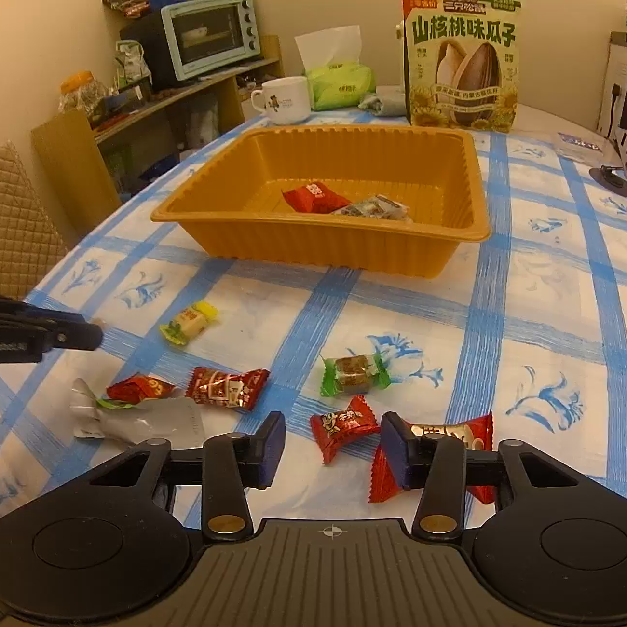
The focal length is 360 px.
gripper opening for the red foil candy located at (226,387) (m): 0.022
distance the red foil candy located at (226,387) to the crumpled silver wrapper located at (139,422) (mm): 63
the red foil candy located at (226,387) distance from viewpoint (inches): 8.6
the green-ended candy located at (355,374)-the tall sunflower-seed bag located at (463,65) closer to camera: green-ended candy
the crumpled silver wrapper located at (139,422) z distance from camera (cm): 20.2
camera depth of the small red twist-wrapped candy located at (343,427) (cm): 19.1
